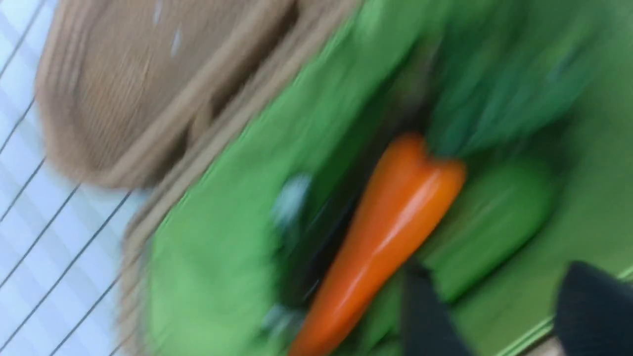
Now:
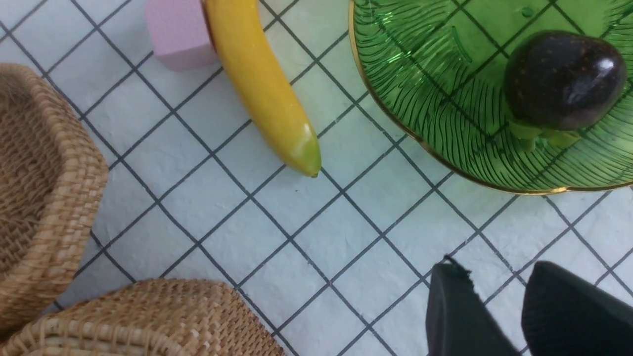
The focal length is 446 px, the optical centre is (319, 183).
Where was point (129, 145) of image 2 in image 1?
out of view
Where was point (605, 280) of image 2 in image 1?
out of view
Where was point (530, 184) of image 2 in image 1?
out of view
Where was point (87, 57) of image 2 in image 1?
out of view
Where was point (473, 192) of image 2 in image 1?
out of view
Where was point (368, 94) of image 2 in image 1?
out of view
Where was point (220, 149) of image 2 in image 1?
out of view
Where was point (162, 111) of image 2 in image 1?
out of view
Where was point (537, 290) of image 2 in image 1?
on the gripper
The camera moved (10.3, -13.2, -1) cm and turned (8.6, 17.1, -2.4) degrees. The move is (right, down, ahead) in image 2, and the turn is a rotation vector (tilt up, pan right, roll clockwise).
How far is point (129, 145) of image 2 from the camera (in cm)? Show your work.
Same point in image 1: out of view, so can't triangulate
Depth by eye ≈ 31.6 cm
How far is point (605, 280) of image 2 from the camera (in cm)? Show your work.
Same point in image 1: out of view, so can't triangulate
Depth by eye ≈ 30.0 cm
